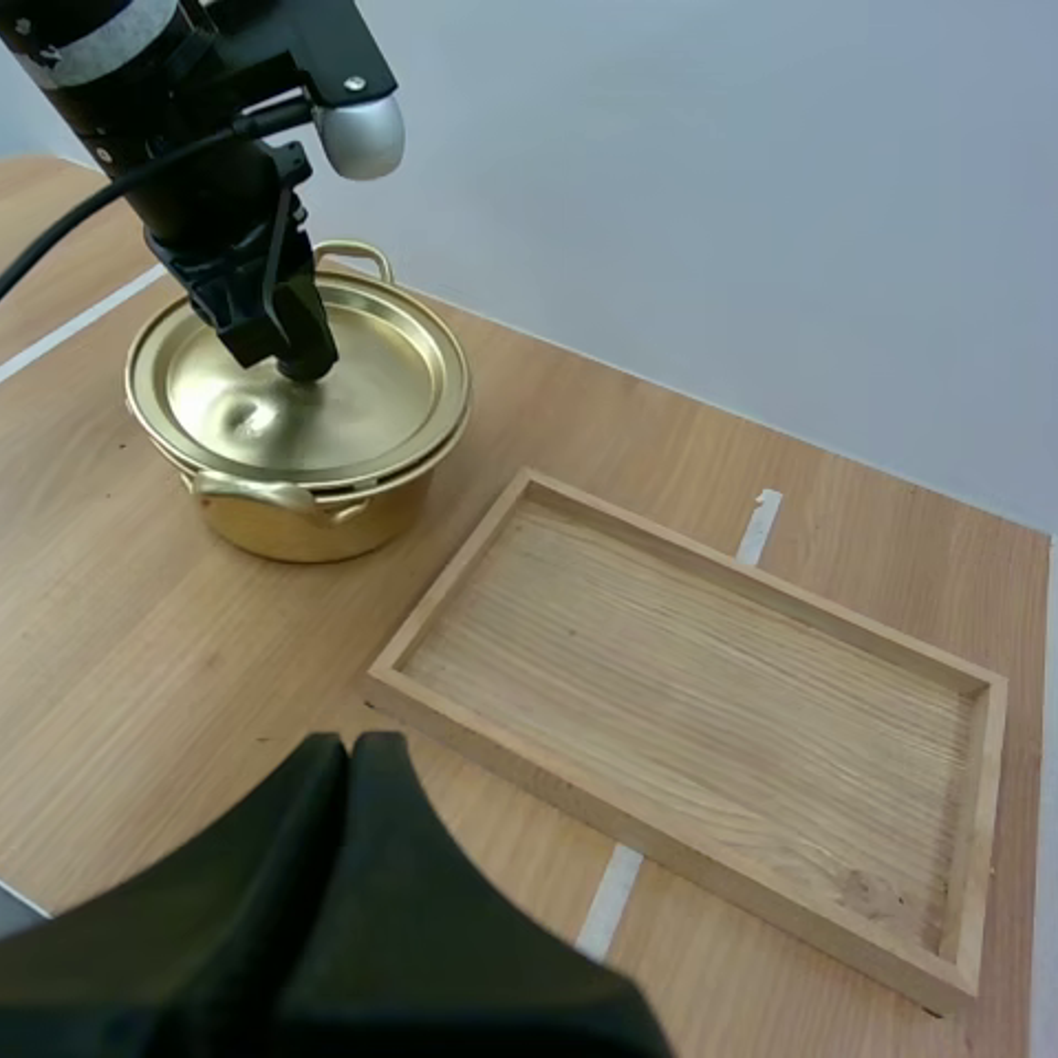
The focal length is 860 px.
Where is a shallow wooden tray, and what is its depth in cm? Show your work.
Location: (975, 730)
Edges: (449, 565), (991, 856)
Size in the image = sqrt((991 - 449)^2 + (856 - 565)^2) = 615 px
Real size ≈ 25.9 cm
Depth = focal length * real size / size in the image = 860 * 25.9 / 615 = 36.2 cm
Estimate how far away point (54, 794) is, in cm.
35.0
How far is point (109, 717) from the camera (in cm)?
37.6
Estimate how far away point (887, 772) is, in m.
0.38
